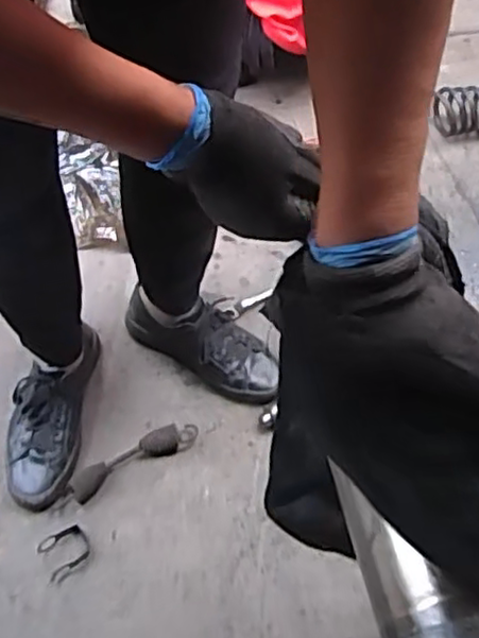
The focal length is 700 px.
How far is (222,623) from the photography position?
90.6cm

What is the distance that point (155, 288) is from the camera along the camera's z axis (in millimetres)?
988

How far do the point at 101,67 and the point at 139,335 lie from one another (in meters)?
0.734

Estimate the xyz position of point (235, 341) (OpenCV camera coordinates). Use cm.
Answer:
(-0.7, 2.4, 104.2)

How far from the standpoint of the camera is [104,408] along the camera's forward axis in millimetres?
1049

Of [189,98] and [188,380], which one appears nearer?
[189,98]

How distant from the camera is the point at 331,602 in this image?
36.03 inches

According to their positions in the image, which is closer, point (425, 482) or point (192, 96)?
point (425, 482)

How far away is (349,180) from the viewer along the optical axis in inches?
13.71

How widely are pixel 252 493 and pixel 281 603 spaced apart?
0.128 metres

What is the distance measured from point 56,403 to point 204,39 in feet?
1.893

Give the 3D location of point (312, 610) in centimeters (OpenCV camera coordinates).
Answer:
(8.3, 32.6, 91.2)

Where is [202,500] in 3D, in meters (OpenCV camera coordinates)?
(-0.049, 0.223, 0.975)

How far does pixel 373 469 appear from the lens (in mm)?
356

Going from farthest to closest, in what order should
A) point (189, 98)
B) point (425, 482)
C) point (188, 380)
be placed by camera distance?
point (188, 380) > point (189, 98) > point (425, 482)

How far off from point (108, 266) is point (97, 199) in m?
0.150

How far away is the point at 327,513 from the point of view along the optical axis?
0.510m

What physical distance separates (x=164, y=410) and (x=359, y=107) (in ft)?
2.463

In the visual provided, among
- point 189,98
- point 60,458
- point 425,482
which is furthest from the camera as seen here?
point 60,458

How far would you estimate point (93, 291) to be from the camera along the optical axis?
114.4cm

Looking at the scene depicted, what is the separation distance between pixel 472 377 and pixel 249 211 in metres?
0.159

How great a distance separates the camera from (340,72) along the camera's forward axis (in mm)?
334
